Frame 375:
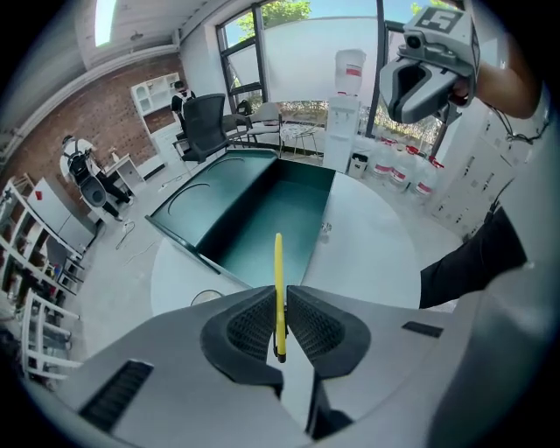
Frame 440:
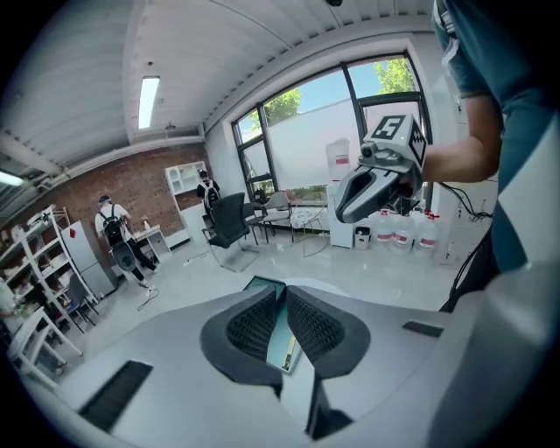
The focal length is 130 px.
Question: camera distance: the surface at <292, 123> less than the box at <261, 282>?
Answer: Nope

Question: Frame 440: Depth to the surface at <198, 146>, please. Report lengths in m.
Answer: About 3.401 metres

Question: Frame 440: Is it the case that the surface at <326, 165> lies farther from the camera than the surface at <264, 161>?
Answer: Nope

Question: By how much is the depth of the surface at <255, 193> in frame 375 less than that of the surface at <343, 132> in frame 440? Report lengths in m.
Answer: 1.598 metres

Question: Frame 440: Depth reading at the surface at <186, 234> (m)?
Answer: About 3.414 metres

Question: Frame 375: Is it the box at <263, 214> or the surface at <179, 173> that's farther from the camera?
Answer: The surface at <179, 173>

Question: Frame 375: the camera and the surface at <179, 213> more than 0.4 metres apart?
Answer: Nope

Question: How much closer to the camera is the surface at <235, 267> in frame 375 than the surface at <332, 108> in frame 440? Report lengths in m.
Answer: 1.551 metres

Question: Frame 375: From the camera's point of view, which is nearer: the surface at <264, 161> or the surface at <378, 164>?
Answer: The surface at <264, 161>

